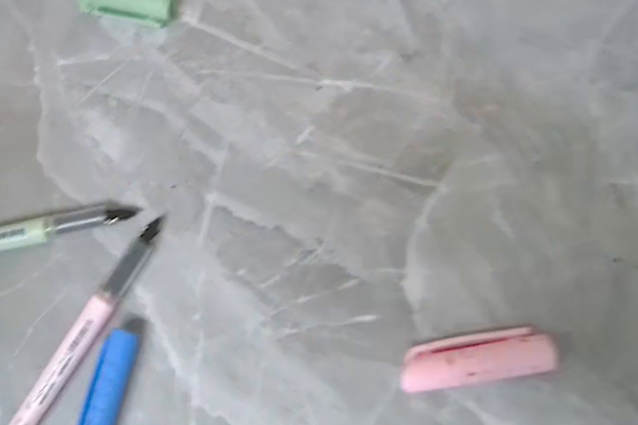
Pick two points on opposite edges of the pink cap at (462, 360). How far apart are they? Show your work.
Real size ≈ 5.9 cm
Endpoints: (401, 372), (555, 344)
Size in the image = √((555 − 401)² + (372 − 344)²) = 157 px
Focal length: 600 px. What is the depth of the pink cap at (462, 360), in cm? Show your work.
Depth = focal length × real size ÷ size in the image = 600 × 5.9 ÷ 157 = 22.5 cm
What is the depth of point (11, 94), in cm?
32.5
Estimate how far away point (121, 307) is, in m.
0.279
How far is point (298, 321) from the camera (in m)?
0.261
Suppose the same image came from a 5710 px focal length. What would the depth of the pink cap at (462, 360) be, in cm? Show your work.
Depth = focal length × real size ÷ size in the image = 5710 × 5.9 ÷ 157 = 214.6 cm
